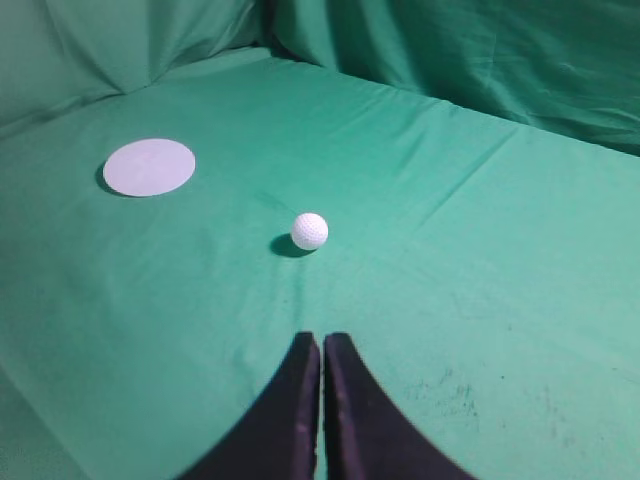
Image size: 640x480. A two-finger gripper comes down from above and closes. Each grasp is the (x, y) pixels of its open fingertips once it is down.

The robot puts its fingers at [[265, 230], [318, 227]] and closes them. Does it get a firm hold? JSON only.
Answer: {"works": false, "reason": "slips"}

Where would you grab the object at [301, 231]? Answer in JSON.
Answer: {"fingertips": [[282, 244], [337, 239]]}

